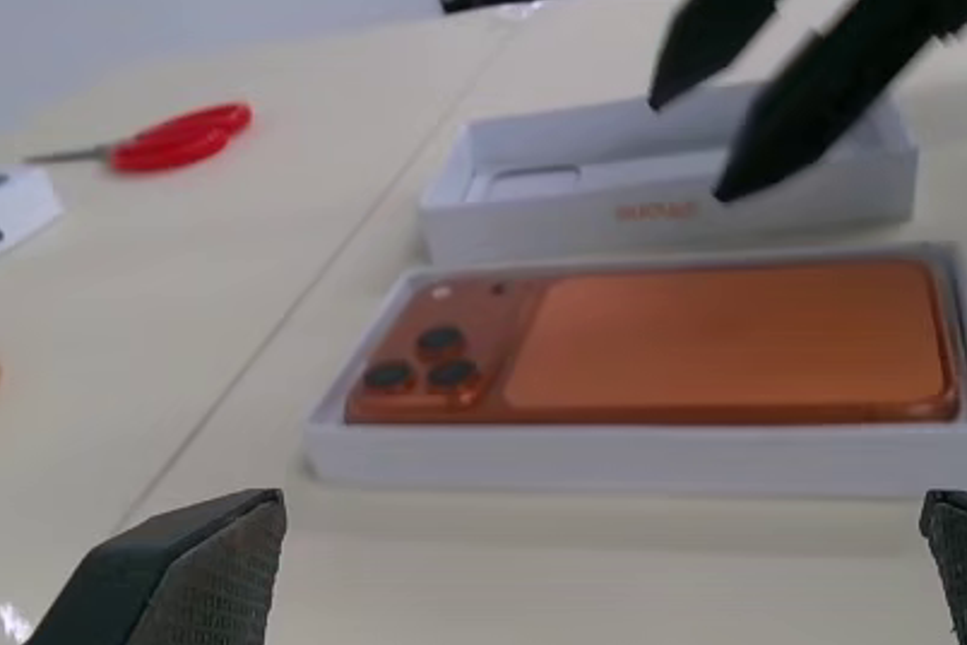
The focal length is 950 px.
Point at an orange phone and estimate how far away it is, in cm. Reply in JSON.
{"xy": [511, 374], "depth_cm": 25.9}
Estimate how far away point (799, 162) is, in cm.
26.6
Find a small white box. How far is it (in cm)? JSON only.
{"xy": [571, 458], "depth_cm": 24.2}
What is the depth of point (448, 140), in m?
0.494
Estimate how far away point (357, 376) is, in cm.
28.8
